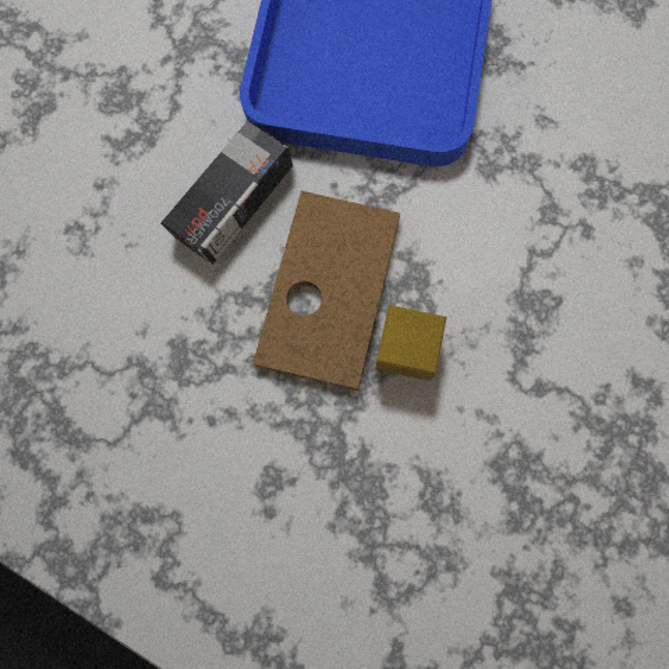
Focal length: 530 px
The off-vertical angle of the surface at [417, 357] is 90°.
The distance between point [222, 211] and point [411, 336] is 14.5 cm.
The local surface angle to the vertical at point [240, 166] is 90°.
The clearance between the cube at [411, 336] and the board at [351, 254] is 0.7 cm.
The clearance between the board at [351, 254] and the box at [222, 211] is 1.9 cm.
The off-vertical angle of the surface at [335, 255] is 90°.
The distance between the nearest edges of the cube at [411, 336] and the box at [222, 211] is 11.6 cm.
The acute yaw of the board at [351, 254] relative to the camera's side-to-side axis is 76°.
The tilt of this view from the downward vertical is 11°.
